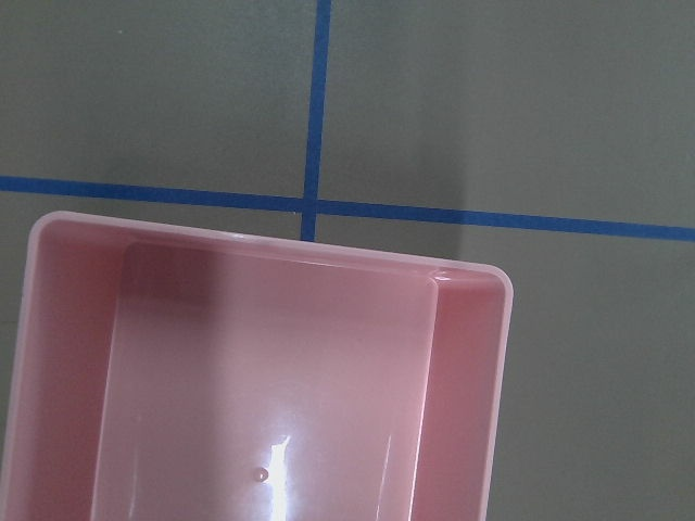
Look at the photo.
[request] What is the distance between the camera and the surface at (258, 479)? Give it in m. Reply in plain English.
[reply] From the viewpoint of this photo, the surface at (258, 479) is 0.355 m away.
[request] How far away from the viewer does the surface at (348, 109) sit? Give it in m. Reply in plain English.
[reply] The surface at (348, 109) lies at roughly 0.360 m from the camera.
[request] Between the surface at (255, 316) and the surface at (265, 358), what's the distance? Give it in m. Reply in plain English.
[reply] The vector from the surface at (255, 316) to the surface at (265, 358) has a length of 0.031 m.
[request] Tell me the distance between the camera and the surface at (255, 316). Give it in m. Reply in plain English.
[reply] The surface at (255, 316) lies at roughly 0.353 m from the camera.
